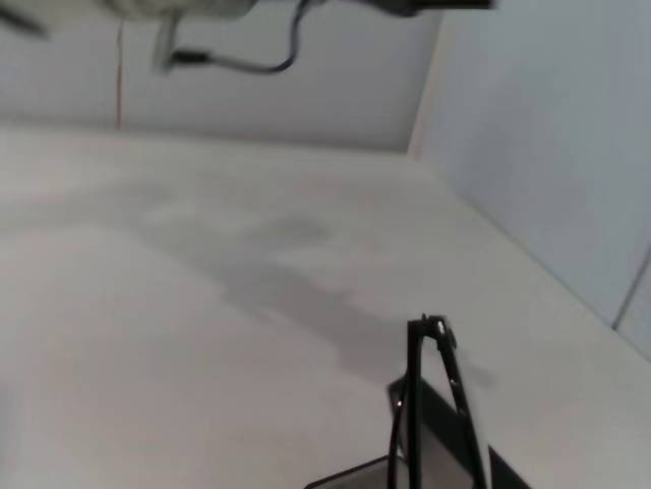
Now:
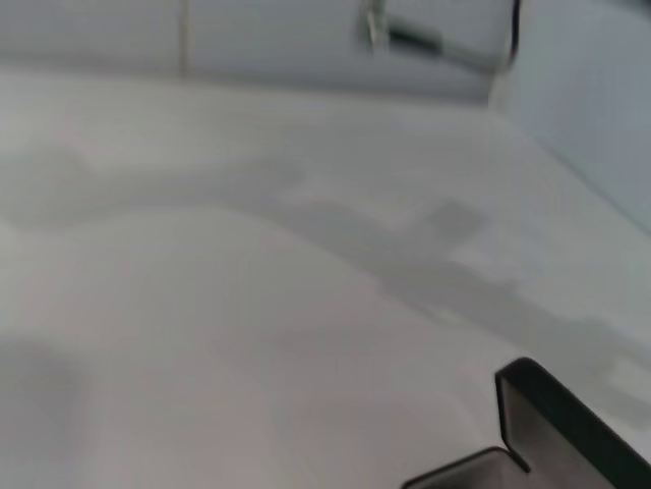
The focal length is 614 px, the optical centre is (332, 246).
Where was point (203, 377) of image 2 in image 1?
[136, 399]
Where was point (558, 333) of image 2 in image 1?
[463, 357]
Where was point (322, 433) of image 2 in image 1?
[246, 448]
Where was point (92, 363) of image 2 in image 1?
[30, 386]
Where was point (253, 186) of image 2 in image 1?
[190, 221]
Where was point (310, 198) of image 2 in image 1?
[244, 232]
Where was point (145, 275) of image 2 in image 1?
[83, 304]
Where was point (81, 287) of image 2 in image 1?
[21, 316]
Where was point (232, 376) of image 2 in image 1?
[163, 398]
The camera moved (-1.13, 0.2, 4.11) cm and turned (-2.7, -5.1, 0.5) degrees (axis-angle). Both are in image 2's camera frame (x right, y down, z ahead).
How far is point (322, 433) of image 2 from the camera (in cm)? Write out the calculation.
Same point in image 1: (246, 448)
Lens distortion: small
Without the rotation = (246, 448) rotated by (2.7, 5.1, -0.5) degrees = (304, 415)
Parallax in x = 304 - 322 = -18 px
Pixels from centre = 304 - 332 = -28 px
Depth = (focal length × move right - pixels from centre × move ahead) / parallax = (614 × (-1.13) - (-28) × 4.11) / (-18) = (-693.82 - (-115.08)) / (-18) = -578.74 / (-18) = 32.2 cm
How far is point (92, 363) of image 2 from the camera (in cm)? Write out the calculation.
Same point in image 1: (30, 386)
Lens distortion: small
Without the rotation = (30, 386) rotated by (2.7, 5.1, -0.5) degrees = (99, 353)
Parallax in y = 353 - 363 = -10 px
Pixels from centre = 353 - 246 = 107 px
Depth = (focal length × move down - pixels from centre × move ahead) / parallax = (614 × 0.2 - 107 × 4.11) / (-10) = (122.8 - 439.77) / (-10) = -316.97 / (-10) = 31.7 cm
